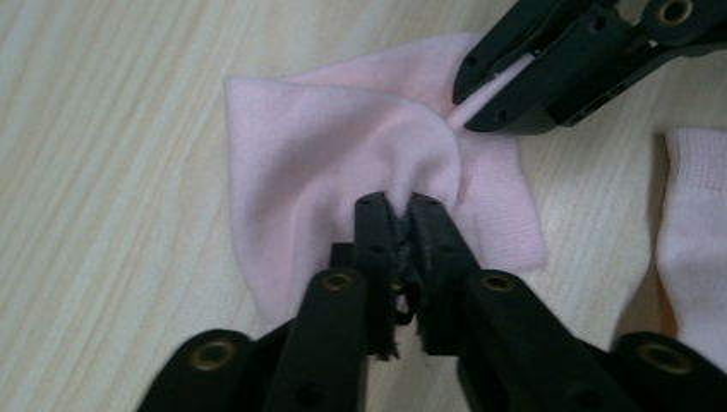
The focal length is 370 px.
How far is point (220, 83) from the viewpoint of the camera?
0.13 meters

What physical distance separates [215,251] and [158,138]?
47 millimetres

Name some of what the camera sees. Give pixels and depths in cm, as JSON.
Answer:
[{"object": "small pink cloth", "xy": [326, 153], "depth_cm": 9.9}]

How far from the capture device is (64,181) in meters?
0.13

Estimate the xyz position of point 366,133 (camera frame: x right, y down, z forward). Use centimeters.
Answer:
(0.1, -2.0, 10.0)

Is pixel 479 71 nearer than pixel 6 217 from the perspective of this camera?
Yes

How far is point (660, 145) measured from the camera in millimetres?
114

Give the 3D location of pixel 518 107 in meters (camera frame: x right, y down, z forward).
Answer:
(0.038, -0.024, 0.091)

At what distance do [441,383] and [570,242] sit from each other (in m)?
0.06

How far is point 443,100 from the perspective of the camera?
0.12 meters

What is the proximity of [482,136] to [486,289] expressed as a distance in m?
0.06

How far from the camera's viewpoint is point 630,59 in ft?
0.26

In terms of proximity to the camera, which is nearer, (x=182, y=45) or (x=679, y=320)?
(x=679, y=320)

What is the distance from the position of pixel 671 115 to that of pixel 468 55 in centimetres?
6.9

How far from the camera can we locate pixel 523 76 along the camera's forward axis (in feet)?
0.29

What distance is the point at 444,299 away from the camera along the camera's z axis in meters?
0.07

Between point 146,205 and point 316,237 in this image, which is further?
point 146,205

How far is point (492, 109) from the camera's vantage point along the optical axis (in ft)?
0.31
